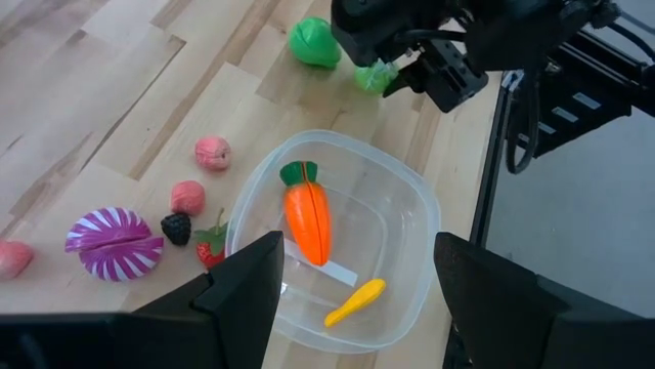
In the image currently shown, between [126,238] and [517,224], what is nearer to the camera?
[126,238]

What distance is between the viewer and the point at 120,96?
0.309m

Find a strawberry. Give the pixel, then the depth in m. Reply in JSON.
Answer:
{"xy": [210, 246], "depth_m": 0.261}

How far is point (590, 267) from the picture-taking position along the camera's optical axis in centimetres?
147.8

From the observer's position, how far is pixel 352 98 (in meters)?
0.380

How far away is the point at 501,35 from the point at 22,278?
0.368 metres

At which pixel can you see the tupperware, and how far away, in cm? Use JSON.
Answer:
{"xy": [416, 221], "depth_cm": 34.7}

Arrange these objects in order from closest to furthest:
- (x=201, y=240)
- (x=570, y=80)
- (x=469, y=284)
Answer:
(x=469, y=284), (x=201, y=240), (x=570, y=80)

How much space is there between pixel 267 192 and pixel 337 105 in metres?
0.130

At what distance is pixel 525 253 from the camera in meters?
1.406

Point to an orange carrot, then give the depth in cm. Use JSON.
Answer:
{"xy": [308, 217], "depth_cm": 27.7}

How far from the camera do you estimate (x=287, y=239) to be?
1.001 ft

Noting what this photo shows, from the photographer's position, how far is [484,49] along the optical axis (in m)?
0.200

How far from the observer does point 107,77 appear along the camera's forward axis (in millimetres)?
312

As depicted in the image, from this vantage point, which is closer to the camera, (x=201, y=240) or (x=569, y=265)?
(x=201, y=240)

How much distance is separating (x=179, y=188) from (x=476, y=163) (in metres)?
0.326

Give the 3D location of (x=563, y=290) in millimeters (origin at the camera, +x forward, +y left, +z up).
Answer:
(67, -48, -21)

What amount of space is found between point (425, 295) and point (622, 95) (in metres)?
0.487

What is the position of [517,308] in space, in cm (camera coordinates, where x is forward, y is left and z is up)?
(6.7, -3.8, -2.5)

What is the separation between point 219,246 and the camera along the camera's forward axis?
26.0 cm
